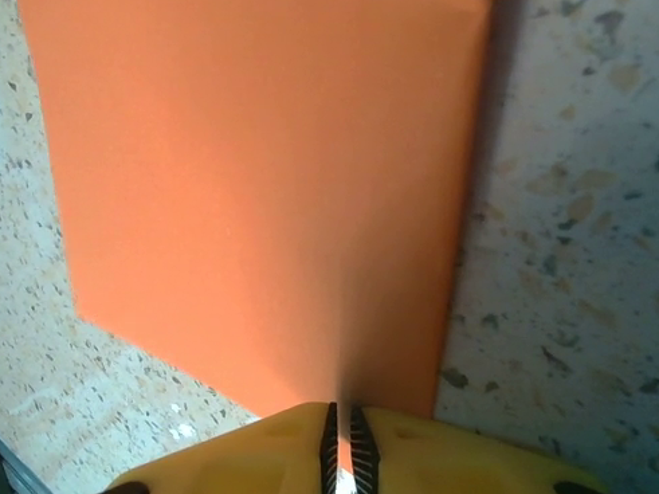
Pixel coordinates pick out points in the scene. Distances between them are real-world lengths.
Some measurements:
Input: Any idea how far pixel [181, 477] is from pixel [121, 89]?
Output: 2.9 inches
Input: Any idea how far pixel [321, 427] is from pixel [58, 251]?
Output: 3.9 inches
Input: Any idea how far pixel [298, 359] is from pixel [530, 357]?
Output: 1.8 inches
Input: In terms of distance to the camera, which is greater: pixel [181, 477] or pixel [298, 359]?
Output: pixel [298, 359]
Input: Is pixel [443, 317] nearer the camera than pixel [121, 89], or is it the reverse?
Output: pixel [443, 317]
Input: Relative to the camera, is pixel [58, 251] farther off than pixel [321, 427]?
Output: yes
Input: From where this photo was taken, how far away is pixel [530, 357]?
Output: 2.6 inches
